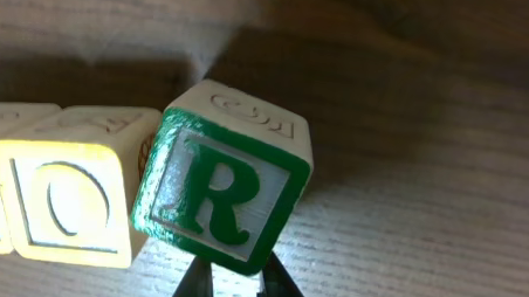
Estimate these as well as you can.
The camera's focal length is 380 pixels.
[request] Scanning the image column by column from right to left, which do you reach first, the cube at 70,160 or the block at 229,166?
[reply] the block
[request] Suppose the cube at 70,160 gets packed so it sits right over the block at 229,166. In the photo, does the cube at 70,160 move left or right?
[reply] right
